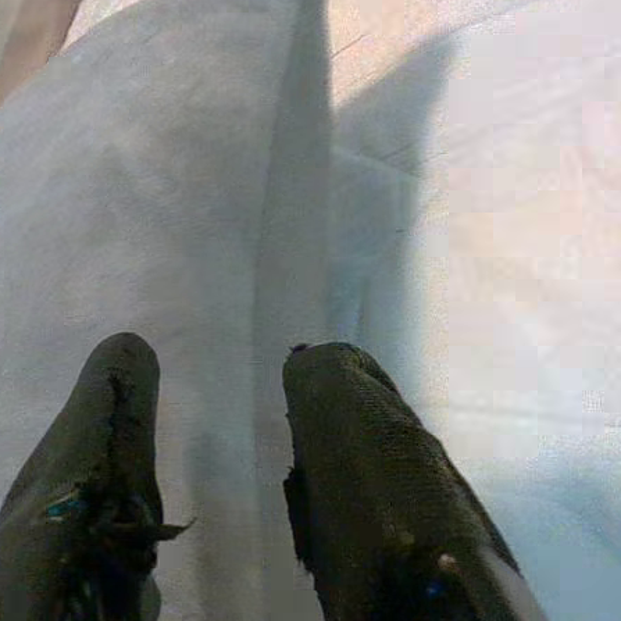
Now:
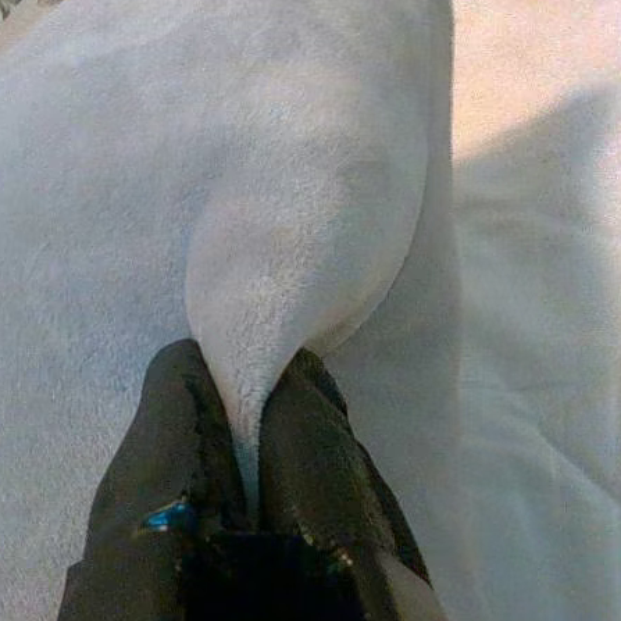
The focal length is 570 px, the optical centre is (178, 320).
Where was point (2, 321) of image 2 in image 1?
out of view
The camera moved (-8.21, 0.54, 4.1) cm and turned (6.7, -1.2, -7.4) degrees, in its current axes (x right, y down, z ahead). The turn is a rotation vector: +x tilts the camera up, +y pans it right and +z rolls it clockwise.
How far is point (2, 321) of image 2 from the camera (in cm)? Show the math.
Same point in image 1: out of view, so can't triangulate
Estimated depth ~ 11.3 cm
